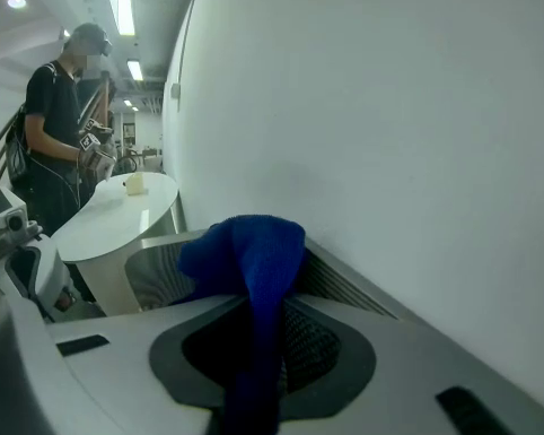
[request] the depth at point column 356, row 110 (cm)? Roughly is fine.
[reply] approximately 9 cm
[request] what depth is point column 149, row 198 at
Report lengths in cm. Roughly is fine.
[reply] approximately 82 cm
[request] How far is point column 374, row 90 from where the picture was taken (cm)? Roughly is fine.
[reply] approximately 8 cm
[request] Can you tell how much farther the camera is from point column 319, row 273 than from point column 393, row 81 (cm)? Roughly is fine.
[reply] approximately 5 cm
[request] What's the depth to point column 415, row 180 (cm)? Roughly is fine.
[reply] approximately 7 cm
